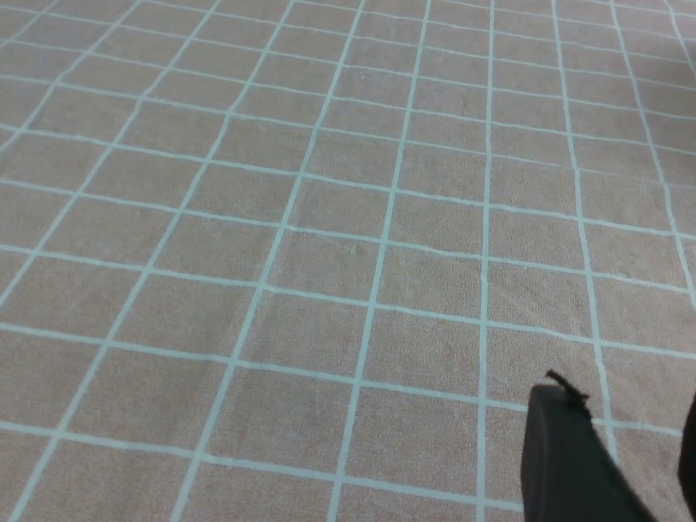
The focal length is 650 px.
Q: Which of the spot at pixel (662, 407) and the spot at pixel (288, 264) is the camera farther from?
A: the spot at pixel (288, 264)
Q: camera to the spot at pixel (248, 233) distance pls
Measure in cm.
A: 30.6 centimeters
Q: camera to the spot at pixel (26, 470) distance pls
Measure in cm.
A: 21.6 centimeters
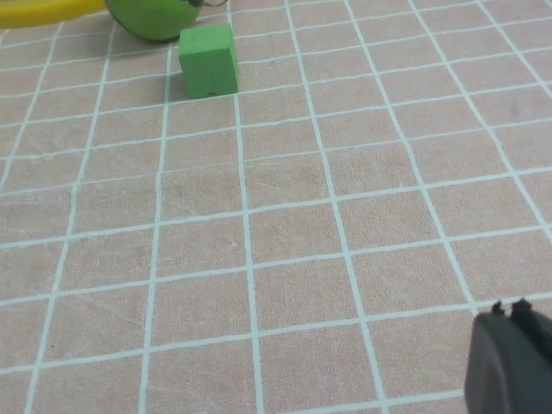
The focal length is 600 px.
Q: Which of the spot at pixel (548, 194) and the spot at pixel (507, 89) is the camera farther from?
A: the spot at pixel (507, 89)
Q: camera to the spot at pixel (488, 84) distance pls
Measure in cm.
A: 39.1 centimeters
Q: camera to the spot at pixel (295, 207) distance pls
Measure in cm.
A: 32.7 centimeters
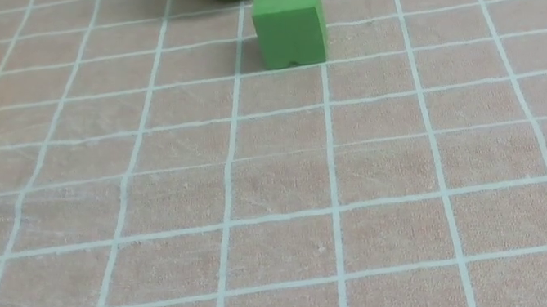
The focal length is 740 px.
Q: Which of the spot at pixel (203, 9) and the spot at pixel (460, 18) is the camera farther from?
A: the spot at pixel (203, 9)
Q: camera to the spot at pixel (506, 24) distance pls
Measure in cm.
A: 41.8 centimeters
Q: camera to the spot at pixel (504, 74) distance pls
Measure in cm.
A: 38.1 centimeters
